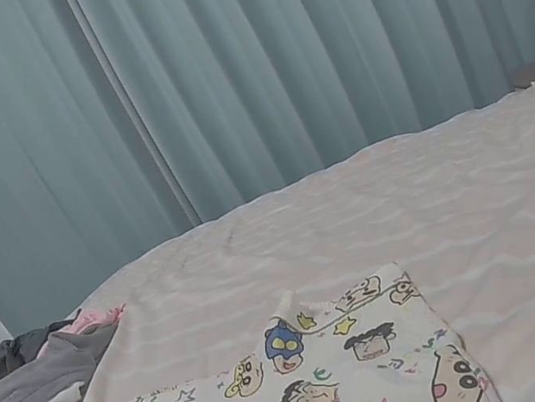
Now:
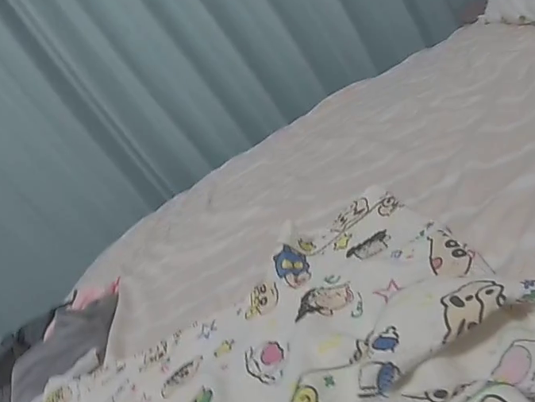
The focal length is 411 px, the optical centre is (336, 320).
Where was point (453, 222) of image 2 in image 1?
[470, 333]
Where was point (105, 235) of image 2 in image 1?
[129, 251]
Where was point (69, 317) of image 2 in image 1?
[62, 342]
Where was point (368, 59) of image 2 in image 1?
[413, 109]
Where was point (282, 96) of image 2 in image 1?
[322, 136]
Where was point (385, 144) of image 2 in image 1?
[413, 213]
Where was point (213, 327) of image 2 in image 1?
[191, 397]
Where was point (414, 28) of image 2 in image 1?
[464, 82]
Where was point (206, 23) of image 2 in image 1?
[256, 56]
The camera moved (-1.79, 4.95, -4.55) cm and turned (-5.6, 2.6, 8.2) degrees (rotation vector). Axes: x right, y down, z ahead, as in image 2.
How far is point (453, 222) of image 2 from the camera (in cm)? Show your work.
In image 1: (470, 333)
Lens distortion: small
With the camera's turn undone = (470, 333) rotated by (5.6, -2.6, -8.2) degrees = (448, 275)
Disparity in y = 275 - 222 = 53 px
Pixels from centre = 275 - 320 = -45 px
Depth = (focal length · move down - pixels from centre · move ahead) / disparity = (411 · 4.95 - (-45) · (-4.55)) / 53 = (2034.45 - 204.75) / 53 = 1829.7 / 53 = 34.5 cm
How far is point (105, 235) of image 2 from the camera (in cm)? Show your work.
In image 1: (129, 251)
Lens distortion: too large to triangulate
Depth by eye ≈ 174.5 cm
